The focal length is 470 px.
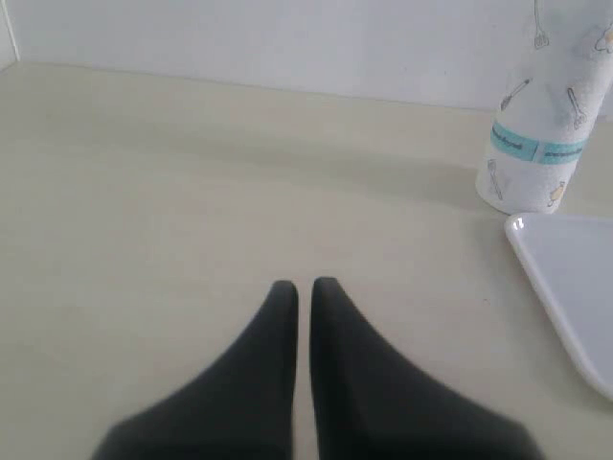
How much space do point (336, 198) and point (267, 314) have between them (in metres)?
0.34

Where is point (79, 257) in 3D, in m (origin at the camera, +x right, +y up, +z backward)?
(-0.165, -0.036, -0.348)

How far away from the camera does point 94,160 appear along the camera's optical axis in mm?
459

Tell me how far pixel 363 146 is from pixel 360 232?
15.7 centimetres

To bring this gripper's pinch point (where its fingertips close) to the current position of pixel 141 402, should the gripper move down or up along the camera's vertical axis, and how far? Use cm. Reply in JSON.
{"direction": "down", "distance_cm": 7.4}

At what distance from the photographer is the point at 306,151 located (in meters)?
0.51

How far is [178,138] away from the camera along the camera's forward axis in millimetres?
507

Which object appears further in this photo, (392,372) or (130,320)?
(130,320)

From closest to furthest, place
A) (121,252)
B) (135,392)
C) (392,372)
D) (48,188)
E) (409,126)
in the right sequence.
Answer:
(392,372), (135,392), (121,252), (48,188), (409,126)

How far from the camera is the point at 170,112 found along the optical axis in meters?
0.56

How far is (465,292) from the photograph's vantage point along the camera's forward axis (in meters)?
0.35

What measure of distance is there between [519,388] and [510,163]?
208 millimetres

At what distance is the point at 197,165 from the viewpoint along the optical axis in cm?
46.5

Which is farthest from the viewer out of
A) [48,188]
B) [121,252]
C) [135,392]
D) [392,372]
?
[48,188]

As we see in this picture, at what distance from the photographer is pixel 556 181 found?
422 millimetres

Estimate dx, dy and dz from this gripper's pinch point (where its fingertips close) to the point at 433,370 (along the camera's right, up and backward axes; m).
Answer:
(0.077, -0.067, -0.171)

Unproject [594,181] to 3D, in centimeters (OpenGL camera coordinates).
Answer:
(30.1, 2.8, -49.6)

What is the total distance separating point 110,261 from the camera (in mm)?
348

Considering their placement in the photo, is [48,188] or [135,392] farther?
[48,188]

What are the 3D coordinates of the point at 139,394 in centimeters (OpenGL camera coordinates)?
(-9.1, -10.3, -26.3)

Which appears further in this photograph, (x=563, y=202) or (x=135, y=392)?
(x=563, y=202)

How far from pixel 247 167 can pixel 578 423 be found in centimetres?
33.4

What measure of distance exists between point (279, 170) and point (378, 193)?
0.10 metres

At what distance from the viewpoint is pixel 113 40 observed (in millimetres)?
620

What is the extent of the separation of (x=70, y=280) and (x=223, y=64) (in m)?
0.39

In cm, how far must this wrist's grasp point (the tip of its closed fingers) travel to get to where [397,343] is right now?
20.2

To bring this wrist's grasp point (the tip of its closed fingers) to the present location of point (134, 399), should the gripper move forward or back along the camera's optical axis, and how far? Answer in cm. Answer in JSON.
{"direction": "forward", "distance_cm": 14.1}
